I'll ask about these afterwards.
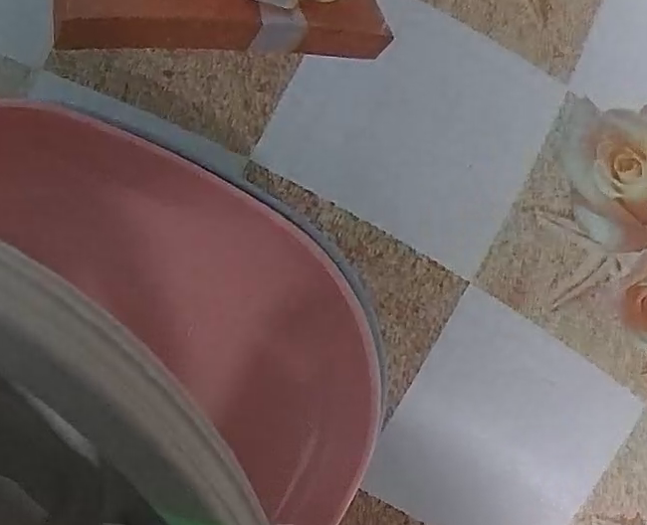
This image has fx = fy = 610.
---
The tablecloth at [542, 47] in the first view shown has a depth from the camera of 6.5 inches.
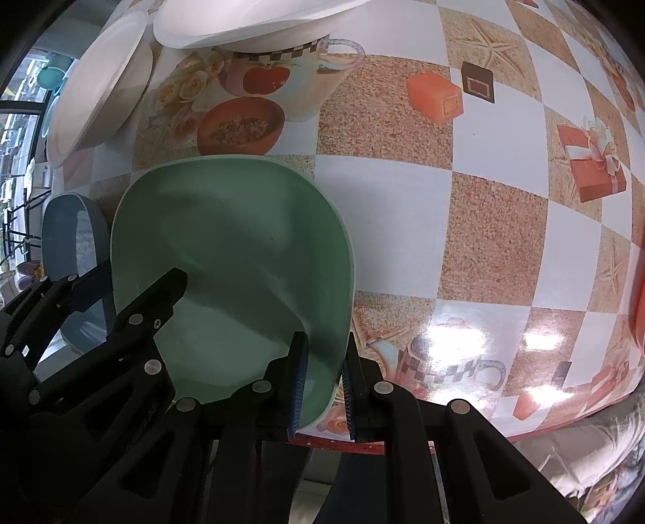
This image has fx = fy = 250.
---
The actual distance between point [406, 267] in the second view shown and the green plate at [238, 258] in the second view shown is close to 3.6 inches.
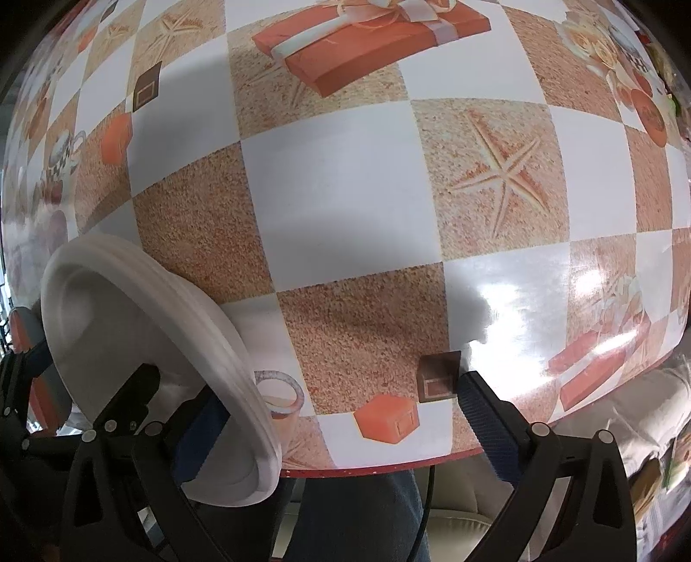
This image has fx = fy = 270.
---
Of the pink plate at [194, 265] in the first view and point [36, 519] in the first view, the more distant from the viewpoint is the pink plate at [194, 265] in the first view.
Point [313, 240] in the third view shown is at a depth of 3.9 inches.
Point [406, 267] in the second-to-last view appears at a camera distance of 5.3 inches.
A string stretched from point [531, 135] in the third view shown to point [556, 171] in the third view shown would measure 0.8 inches.
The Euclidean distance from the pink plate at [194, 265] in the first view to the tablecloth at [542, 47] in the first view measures 4.7 inches.
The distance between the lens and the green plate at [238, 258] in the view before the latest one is 4.7 inches.
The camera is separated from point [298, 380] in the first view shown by 6.4 inches.
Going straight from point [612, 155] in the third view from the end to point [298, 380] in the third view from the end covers 4.5 inches.
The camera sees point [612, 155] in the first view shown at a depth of 6.5 inches.
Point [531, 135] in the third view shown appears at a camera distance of 3.0 inches.
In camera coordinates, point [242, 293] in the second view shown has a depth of 5.0 inches.
